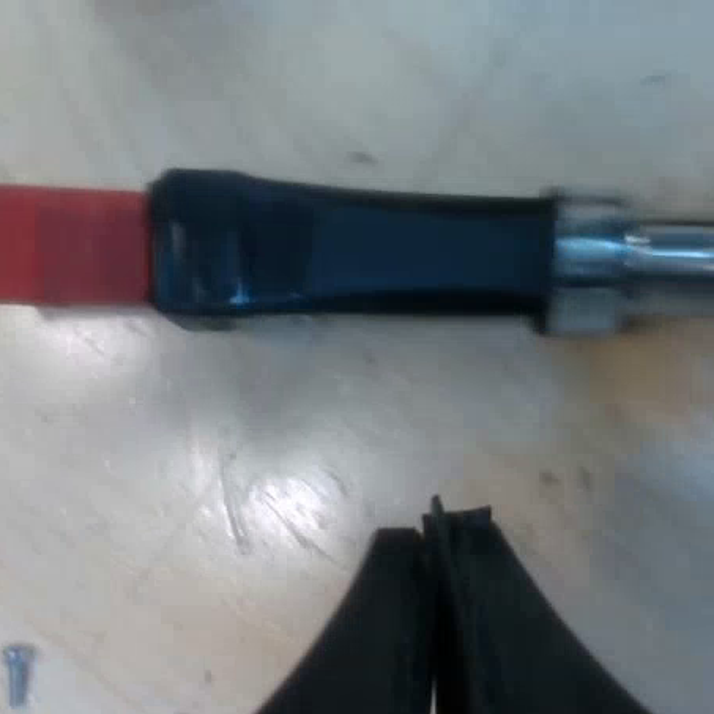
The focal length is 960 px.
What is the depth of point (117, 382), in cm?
19.8
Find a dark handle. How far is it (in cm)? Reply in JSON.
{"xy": [358, 252], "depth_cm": 16.1}
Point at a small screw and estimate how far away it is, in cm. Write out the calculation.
Position in the image: (16, 670)
Edge pixels: (17, 643), (26, 701)
Apparent size = √((26 - 17)² + (701 - 643)²) = 59 px
Actual size ≈ 1.2 cm
Distance from the camera = focal length × actual size / apparent size = 960 × 1.2 / 59 = 19.5 cm
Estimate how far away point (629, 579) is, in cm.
18.3
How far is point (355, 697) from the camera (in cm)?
7.7
